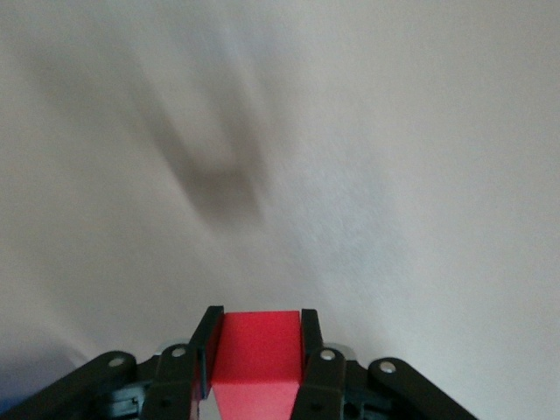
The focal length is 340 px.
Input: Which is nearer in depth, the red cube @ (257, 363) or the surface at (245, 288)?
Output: The red cube @ (257, 363).
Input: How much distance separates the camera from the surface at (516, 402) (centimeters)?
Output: Around 31.4 cm.
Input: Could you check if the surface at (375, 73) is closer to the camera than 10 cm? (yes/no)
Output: No.
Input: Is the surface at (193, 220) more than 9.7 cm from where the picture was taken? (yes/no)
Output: Yes.
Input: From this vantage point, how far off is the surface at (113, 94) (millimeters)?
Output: Around 178 mm.
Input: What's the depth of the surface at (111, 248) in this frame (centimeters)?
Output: Around 22.3 cm.
